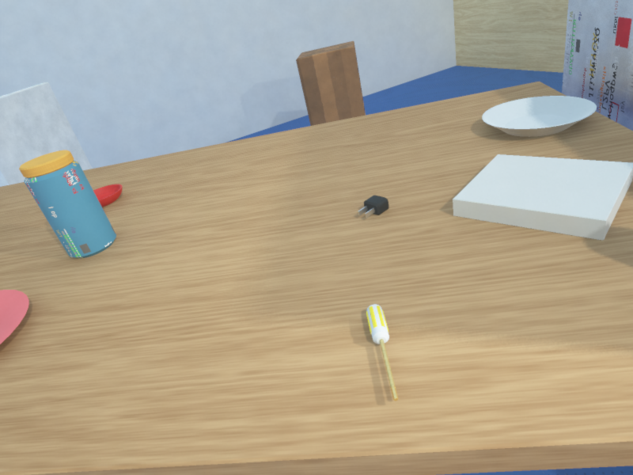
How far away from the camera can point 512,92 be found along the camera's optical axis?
0.898 metres

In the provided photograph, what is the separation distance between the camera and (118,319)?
1.586ft

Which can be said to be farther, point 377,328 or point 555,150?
point 555,150

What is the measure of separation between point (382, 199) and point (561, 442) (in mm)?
352

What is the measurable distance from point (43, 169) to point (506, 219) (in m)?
0.598

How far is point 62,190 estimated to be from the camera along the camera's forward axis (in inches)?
23.26

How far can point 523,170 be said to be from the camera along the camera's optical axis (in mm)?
530

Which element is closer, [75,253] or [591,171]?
[591,171]

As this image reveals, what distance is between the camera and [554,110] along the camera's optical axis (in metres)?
0.730

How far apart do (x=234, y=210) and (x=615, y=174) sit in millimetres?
512

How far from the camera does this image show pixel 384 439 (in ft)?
0.947

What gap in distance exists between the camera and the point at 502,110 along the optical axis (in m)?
0.759

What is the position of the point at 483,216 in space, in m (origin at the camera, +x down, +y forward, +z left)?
(-0.024, 0.492, -0.194)

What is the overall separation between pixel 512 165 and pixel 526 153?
104 millimetres

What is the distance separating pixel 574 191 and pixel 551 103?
1.171 ft

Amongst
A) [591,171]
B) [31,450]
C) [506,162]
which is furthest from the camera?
[506,162]

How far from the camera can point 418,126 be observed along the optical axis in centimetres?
84.0

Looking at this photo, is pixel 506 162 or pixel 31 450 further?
pixel 506 162

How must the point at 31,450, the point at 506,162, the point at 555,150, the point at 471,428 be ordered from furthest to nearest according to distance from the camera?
1. the point at 555,150
2. the point at 506,162
3. the point at 31,450
4. the point at 471,428

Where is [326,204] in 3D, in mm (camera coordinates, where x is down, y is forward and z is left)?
(-49, 624, -15)

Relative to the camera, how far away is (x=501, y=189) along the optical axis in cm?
50.1

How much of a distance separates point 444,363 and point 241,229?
369 millimetres

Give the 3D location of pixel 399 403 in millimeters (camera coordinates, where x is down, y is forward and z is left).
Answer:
(122, 310, -61)
